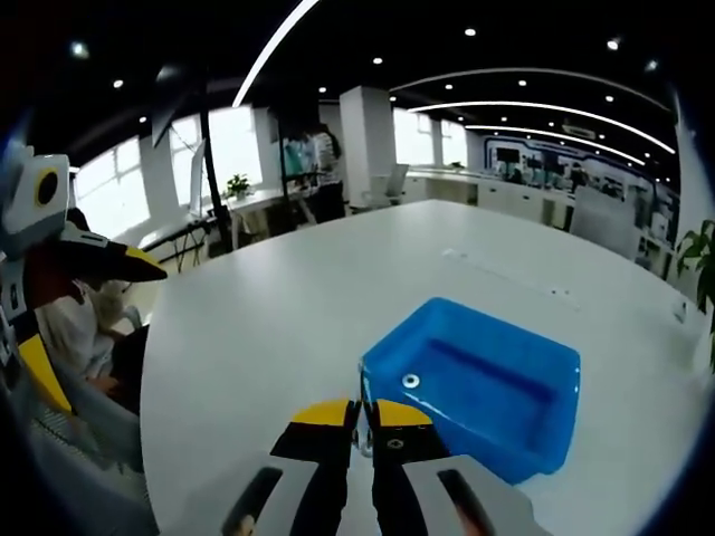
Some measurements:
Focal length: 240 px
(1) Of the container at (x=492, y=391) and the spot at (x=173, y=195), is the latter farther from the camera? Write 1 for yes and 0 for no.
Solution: 1
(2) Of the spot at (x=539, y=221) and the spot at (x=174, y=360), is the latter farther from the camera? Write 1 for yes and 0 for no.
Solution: 0
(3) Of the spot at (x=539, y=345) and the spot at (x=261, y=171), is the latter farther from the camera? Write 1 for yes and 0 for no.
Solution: 1
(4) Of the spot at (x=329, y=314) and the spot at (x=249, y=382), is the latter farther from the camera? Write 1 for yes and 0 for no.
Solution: 0
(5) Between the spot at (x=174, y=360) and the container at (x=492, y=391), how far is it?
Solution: around 37.6cm
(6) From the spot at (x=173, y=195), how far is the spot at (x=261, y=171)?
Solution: around 161.4cm
